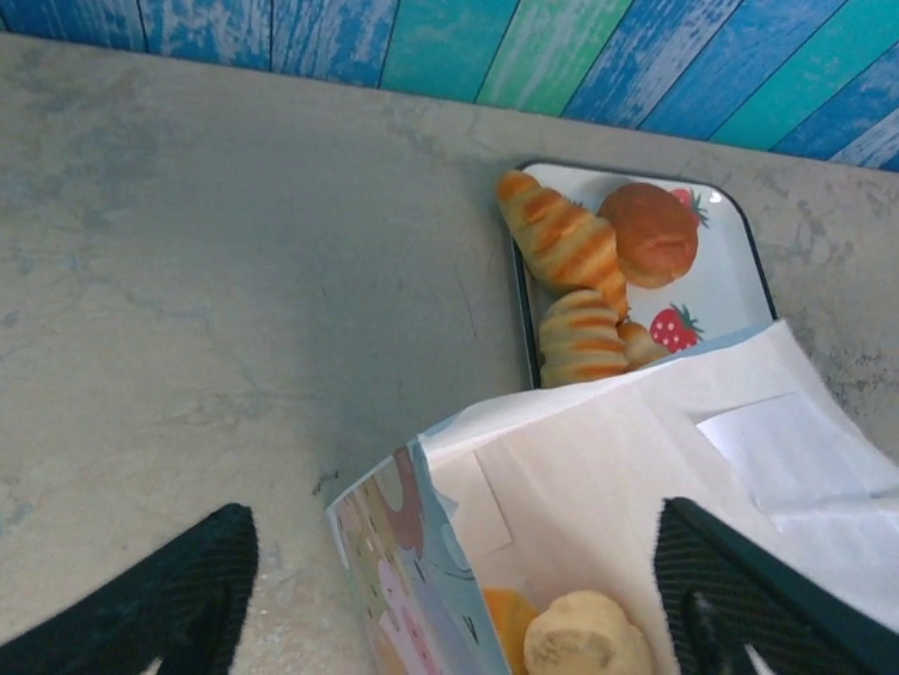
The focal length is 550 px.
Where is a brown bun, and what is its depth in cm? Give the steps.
Position in the image: (649, 234)
Edges: (634, 183), (675, 279)
Apparent span = sqrt((675 - 634)^2 + (279 - 183)^2) = 104 px
Actual span: about 9.1 cm
Depth = focal length * actual span / apparent span = 550 * 9.1 / 104 = 48.1 cm
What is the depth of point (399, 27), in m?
0.450
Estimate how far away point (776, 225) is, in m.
0.587
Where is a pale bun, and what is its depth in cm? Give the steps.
Position in the image: (589, 643)
Edges: (526, 632), (642, 632)
Apparent span = 642 - 526 = 116 px
Actual span: about 6.1 cm
Depth = focal length * actual span / apparent span = 550 * 6.1 / 116 = 28.9 cm
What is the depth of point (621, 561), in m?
0.284
